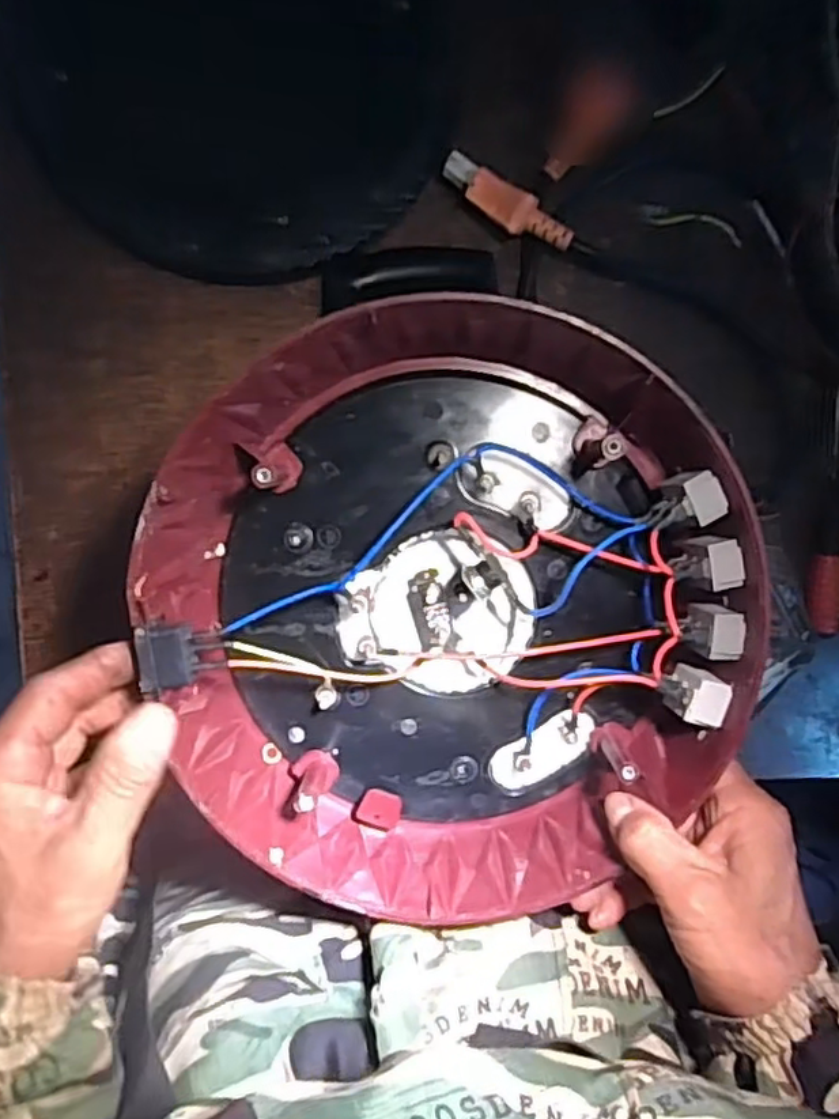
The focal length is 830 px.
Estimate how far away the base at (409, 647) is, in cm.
37.4
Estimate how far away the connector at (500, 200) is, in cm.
49.7
